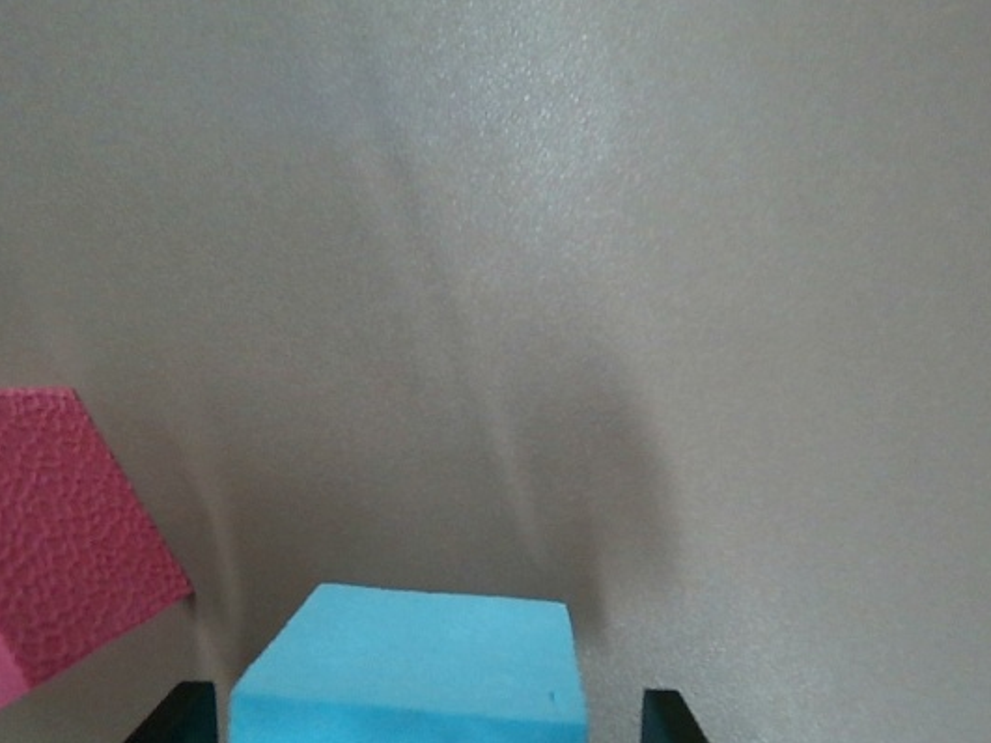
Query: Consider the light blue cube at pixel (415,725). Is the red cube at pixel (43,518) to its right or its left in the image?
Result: left
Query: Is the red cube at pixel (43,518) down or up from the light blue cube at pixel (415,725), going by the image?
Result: up
